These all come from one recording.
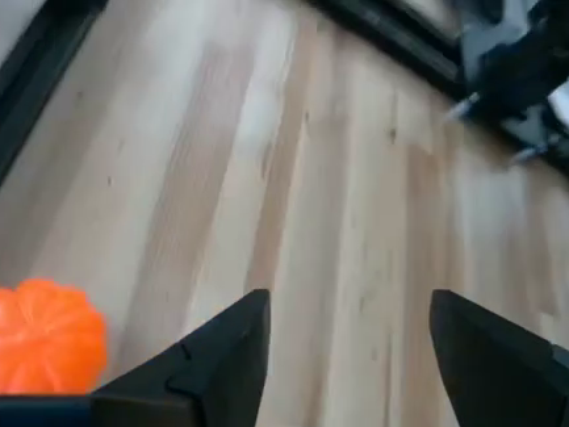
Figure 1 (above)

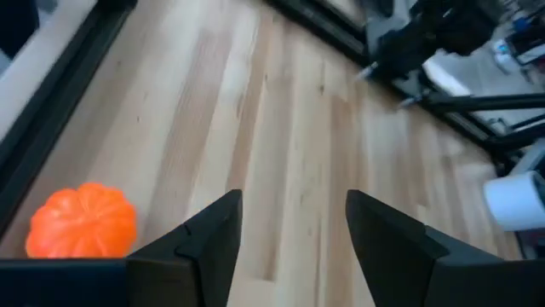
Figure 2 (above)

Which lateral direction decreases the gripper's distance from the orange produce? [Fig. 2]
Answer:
left
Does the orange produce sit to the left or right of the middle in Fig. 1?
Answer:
left
